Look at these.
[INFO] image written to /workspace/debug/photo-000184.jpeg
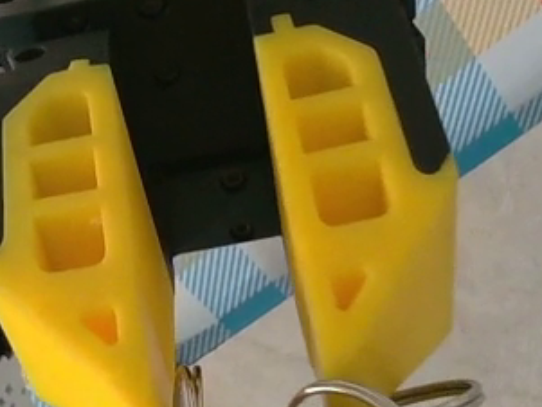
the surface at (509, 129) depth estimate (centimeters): 87.2
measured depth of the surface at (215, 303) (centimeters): 90.8
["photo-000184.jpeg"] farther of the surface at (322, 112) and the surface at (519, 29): surface at (519, 29)
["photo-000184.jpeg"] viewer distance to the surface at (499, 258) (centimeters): 68.7
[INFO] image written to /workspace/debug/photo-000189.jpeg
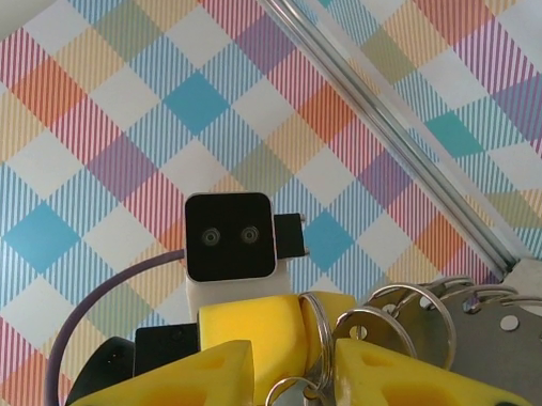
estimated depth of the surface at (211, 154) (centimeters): 76.9
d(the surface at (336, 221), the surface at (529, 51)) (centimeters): 43.0
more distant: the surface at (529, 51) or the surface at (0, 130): surface at (0, 130)
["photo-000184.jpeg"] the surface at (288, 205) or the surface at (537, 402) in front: surface at (288, 205)
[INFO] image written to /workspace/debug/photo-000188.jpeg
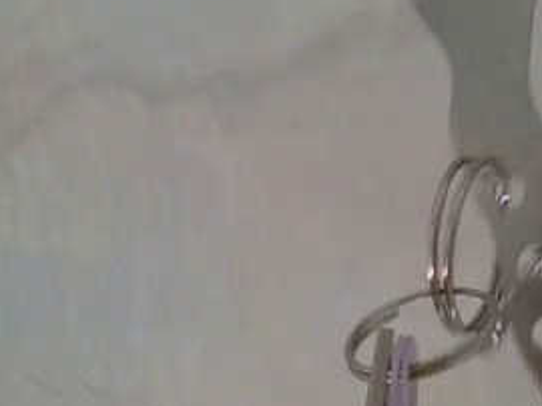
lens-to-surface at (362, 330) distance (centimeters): 18.9
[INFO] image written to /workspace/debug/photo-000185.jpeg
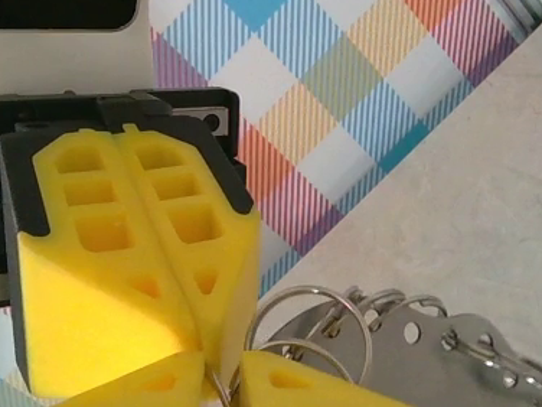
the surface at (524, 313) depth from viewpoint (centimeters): 48.9
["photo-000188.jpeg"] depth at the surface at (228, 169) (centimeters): 23.9
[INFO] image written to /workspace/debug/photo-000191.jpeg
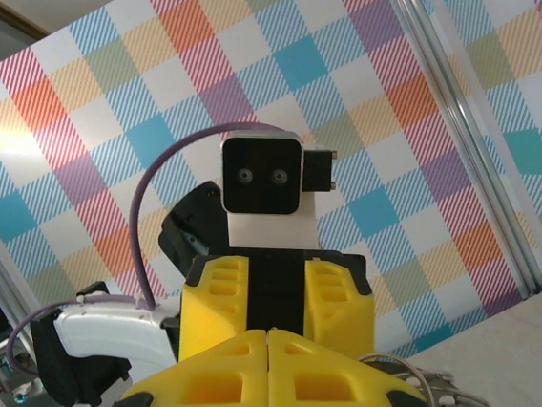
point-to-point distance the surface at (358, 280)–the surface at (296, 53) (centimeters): 70.4
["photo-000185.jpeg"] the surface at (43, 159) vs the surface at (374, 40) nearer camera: surface at (43, 159)
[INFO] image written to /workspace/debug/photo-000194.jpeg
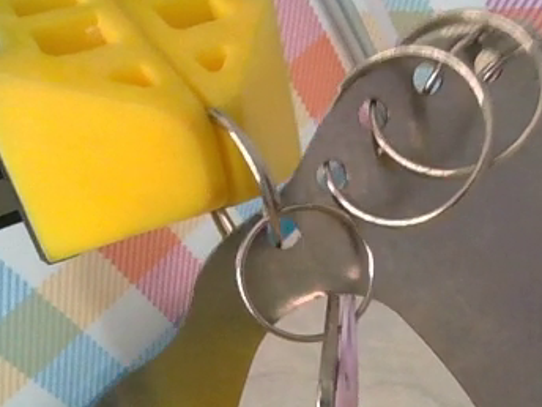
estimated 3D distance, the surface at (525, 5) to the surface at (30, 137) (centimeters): 65.4
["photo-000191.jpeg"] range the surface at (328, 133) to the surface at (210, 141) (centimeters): 24.9
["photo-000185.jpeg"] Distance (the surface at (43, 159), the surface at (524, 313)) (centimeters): 45.9
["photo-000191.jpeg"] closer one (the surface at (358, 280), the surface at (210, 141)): surface at (358, 280)
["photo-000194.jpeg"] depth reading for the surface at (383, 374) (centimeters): 59.6
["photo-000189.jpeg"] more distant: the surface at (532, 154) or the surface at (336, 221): surface at (336, 221)
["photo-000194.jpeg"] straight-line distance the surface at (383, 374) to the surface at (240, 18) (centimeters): 54.6
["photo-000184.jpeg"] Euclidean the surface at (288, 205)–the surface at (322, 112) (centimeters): 1.9
